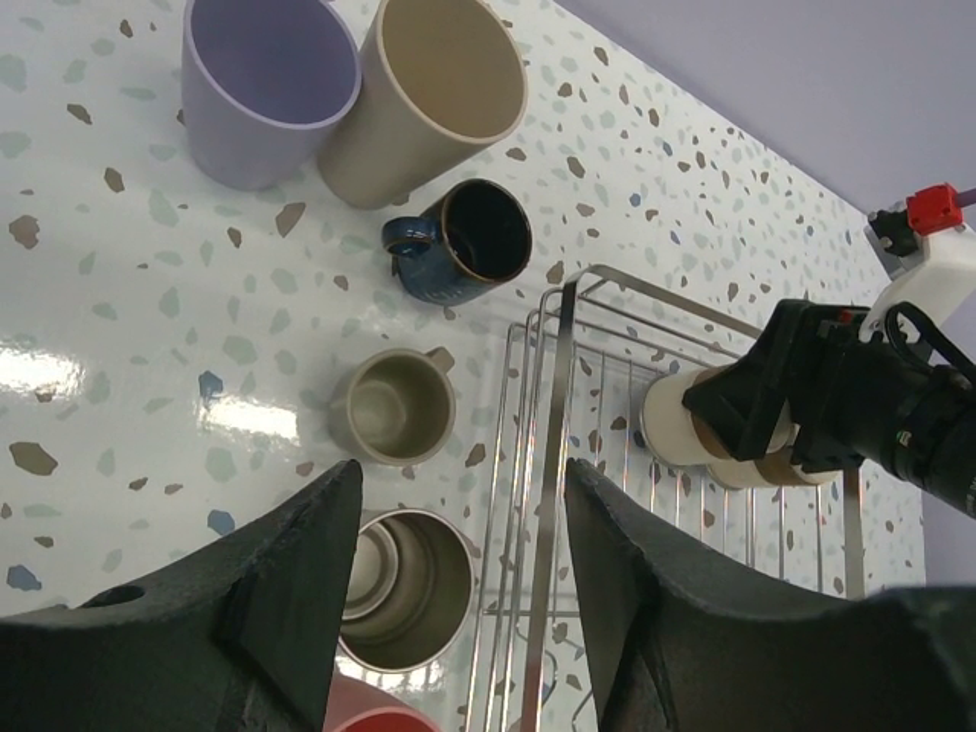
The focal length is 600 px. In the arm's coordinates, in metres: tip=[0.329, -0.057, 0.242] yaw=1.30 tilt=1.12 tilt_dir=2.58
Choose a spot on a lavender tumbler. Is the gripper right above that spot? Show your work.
Lavender tumbler: at (272, 77)
Where the gripper would land: (271, 479)
Gap right in the image: about -0.026 m
Gap up in the image: about 0.222 m
Image right, in the arm's axes = (cos(yaw), sin(yaw)) = (cos(1.30), sin(1.30)) = (0.267, 0.964)
Image up, in the arm's axes = (-sin(yaw), cos(yaw)) = (-0.964, 0.267)
Move = gap right * image right + gap up * image up = -0.026 * (0.267, 0.964) + 0.222 * (-0.964, 0.267) = (-0.221, 0.034) m
New position = tip + move = (0.329, -0.057) + (-0.221, 0.034) = (0.108, -0.023) m
Length of the move = sqrt((-0.221)^2 + 0.034^2) = 0.224 m
Lined up (within 0.02 m)? 0.224 >= 0.02, so no
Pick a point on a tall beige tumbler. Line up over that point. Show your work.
Tall beige tumbler: at (446, 90)
Where the gripper would land: (271, 479)
Gap right in the image: about 0.065 m
Gap up in the image: about 0.228 m
Image right, in the arm's axes = (cos(yaw), sin(yaw)) = (cos(1.30), sin(1.30)) = (0.267, 0.964)
Image up, in the arm's axes = (-sin(yaw), cos(yaw)) = (-0.964, 0.267)
Move = gap right * image right + gap up * image up = 0.065 * (0.267, 0.964) + 0.228 * (-0.964, 0.267) = (-0.202, 0.124) m
New position = tip + move = (0.329, -0.057) + (-0.202, 0.124) = (0.127, 0.067) m
Length of the move = sqrt((-0.202)^2 + 0.124^2) = 0.237 m
Lined up before moving (within 0.02 m)? 0.237 >= 0.02, so no
